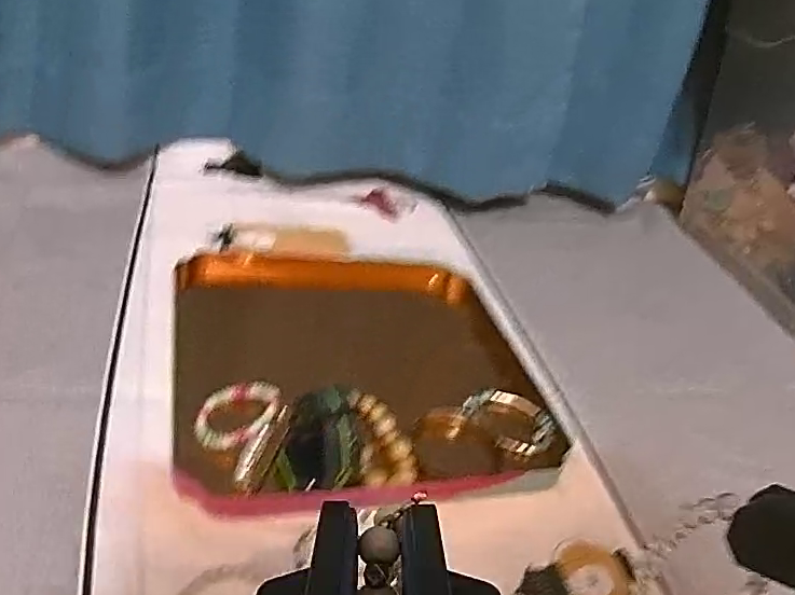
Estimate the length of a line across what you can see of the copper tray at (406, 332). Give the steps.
True span ~ 25.8 cm
Edge pixels: (174, 383), (534, 383)
Span in the image = 534 - 174 = 360 px
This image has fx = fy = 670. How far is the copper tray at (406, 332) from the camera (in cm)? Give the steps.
Depth = focal length * true span / span in the image = 670 * 25.8 / 360 = 48.0 cm
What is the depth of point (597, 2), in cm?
63.0
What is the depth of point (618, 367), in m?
0.54
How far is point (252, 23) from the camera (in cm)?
62.2
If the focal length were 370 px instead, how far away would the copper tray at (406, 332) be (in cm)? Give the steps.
Depth = focal length * true span / span in the image = 370 * 25.8 / 360 = 26.5 cm
